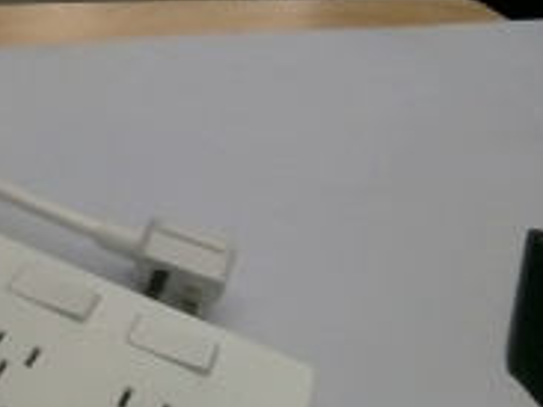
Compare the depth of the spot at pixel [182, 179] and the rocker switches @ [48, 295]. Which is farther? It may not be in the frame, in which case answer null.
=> The spot at pixel [182, 179]
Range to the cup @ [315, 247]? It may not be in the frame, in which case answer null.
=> null
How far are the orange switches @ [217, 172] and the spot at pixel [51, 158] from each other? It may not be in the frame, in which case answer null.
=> null
